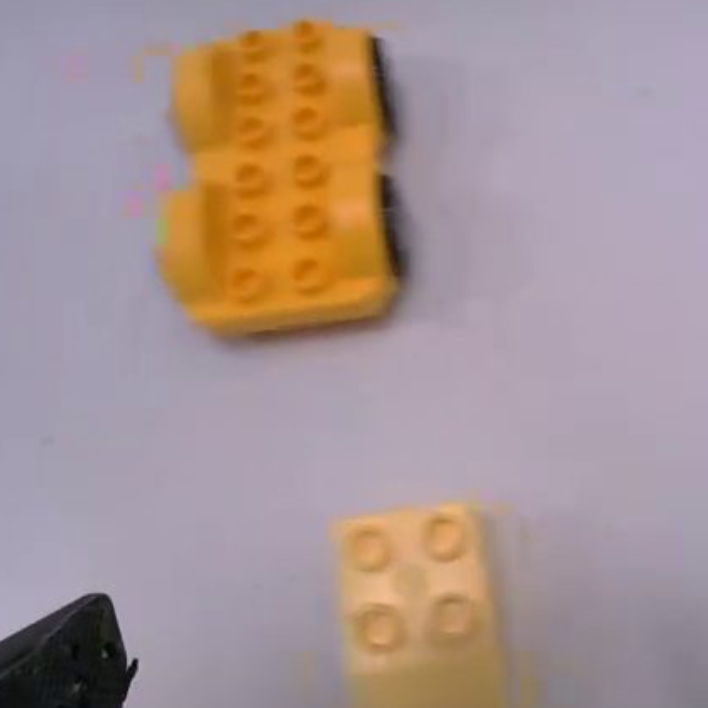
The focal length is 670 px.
Please report the left/right offset of the paler yellow block @ 423,651 from the gripper. In metres, please.

0.004 to the left

Along the viewing direction, how far away is the paler yellow block @ 423,651, in metres? Leave out the unit.

0.132

